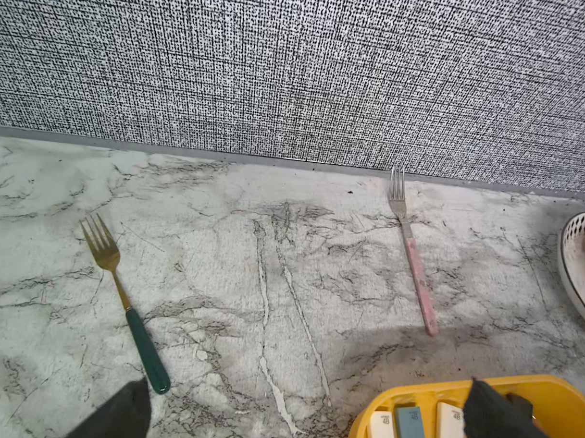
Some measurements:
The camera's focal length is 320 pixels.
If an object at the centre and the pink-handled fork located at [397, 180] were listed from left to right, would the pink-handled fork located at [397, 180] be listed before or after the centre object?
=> after
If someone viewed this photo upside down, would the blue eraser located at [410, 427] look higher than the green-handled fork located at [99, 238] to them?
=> yes
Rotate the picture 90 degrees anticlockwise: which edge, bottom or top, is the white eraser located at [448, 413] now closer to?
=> top
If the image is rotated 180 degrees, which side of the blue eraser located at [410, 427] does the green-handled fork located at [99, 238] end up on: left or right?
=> right
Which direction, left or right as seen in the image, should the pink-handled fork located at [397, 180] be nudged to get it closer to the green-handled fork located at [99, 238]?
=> left
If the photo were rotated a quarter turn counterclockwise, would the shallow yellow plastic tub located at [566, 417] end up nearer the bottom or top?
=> top
